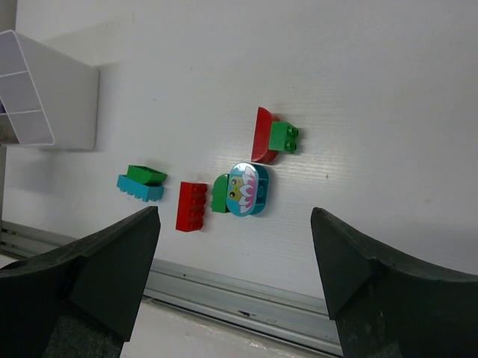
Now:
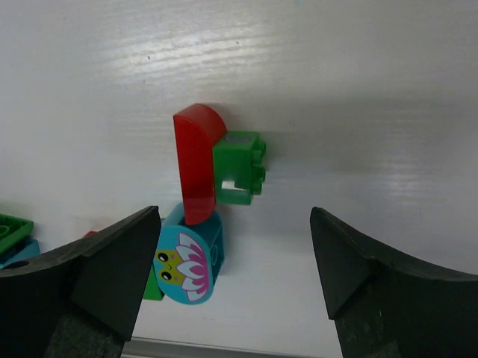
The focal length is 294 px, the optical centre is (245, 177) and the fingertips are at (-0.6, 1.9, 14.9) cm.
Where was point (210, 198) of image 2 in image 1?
[265, 147]
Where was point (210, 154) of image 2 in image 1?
[270, 124]
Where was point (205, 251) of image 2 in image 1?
[256, 179]
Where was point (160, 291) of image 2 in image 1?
[226, 207]
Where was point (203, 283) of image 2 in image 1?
[250, 200]
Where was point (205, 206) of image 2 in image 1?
[261, 152]
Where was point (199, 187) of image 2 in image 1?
[261, 141]
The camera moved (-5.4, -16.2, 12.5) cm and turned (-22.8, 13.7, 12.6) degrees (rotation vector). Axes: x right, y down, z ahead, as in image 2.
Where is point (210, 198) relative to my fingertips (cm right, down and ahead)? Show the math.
Same point in image 1: (265, 147)
Lens distortion: small
Corrected for the turn = (265, 147) rotated by (22.8, -13.7, -12.6) degrees = (169, 19)
Disparity in y = 19 - 198 = -179 px
Pixels from centre = 19 - 177 = -158 px
Depth = (focal length * move down - pixels from centre * move ahead) / disparity = (294 * (-16.2) - (-158) * 12.5) / (-179) = (-4762.8 - (-1975)) / (-179) = -2787.8 / (-179) = 15.6 cm
Right of the camera = (x - centre x) * depth / focal length = (210 - 245) * 15.6 / 294 = -1.9 cm
Down from the camera = (y - centre y) * depth / focal length = (198 - 177) * 15.6 / 294 = 1.1 cm
From the fingertips = (right, down, depth) - fingertips = (-1.9, 1.1, 15.6) - (-0.6, 1.9, 14.9) = (-1.3, -0.8, 0.7) cm
Between the fingers? maybe
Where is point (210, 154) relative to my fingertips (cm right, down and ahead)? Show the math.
Same point in image 1: (270, 124)
Lens distortion: small
Corrected for the turn = (270, 124) rotated by (22.8, -13.7, -12.6) degrees = (168, -12)
Disparity in y = -12 - 154 = -166 px
Pixels from centre = -12 - 177 = -189 px
Depth = (focal length * move down - pixels from centre * move ahead) / disparity = (294 * (-16.2) - (-189) * 12.5) / (-166) = (-4762.8 - (-2362.5)) / (-166) = -2400.3 / (-166) = 14.5 cm
Right of the camera = (x - centre x) * depth / focal length = (210 - 245) * 14.5 / 294 = -1.7 cm
Down from the camera = (y - centre y) * depth / focal length = (154 - 177) * 14.5 / 294 = -1.1 cm
From the fingertips = (right, down, depth) - fingertips = (-1.7, -1.1, 14.5) - (-0.6, 1.9, 14.9) = (-1.1, -3.0, -0.4) cm
Between the fingers? no
